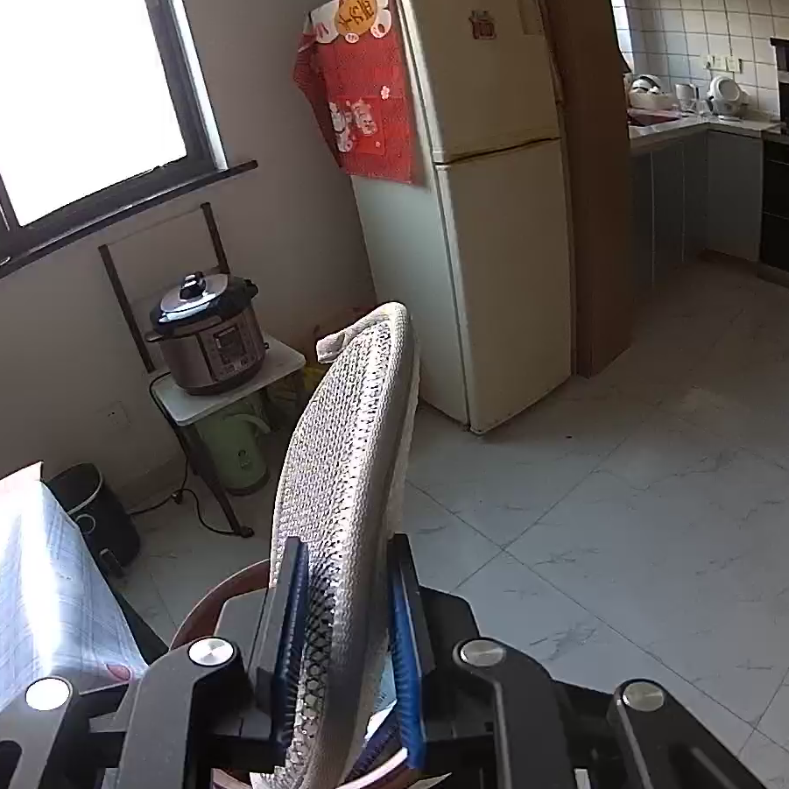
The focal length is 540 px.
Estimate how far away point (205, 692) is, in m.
0.069
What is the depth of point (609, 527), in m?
1.263
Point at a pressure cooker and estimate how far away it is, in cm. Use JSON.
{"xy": [207, 333], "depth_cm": 127.2}
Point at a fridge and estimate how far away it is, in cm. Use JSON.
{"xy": [469, 246], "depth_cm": 133.0}
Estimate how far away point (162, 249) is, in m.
1.501
